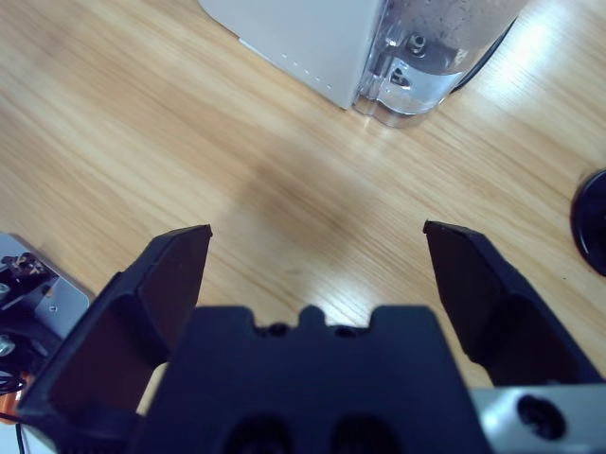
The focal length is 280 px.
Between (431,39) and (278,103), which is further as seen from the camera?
(278,103)

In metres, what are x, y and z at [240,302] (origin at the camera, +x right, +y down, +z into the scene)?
(-0.063, 0.054, 0.248)

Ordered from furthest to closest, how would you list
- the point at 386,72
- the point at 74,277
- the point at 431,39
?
the point at 74,277
the point at 386,72
the point at 431,39

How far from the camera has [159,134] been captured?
25.9cm

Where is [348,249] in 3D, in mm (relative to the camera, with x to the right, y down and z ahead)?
(34, 8, 255)

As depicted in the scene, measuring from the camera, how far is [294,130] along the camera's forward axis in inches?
10.36

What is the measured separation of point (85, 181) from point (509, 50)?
1.401ft

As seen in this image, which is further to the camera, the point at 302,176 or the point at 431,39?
the point at 302,176

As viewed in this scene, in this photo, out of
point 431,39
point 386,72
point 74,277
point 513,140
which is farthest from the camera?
point 513,140

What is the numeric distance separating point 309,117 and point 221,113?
0.270ft

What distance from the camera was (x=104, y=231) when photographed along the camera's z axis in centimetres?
25.0

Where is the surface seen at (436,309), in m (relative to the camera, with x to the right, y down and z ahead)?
(0.112, 0.062, 0.253)

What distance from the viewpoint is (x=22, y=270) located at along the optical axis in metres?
0.215

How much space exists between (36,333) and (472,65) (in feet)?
1.283

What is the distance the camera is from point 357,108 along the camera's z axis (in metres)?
0.260

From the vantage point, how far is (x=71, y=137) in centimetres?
25.7

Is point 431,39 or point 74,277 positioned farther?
point 74,277

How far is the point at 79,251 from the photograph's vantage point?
0.248m

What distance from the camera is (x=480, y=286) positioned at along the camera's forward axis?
0.271 ft

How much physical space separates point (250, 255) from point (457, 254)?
0.616 ft

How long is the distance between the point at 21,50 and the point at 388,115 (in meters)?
0.369

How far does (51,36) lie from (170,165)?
18.8cm

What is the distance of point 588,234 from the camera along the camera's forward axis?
254 mm
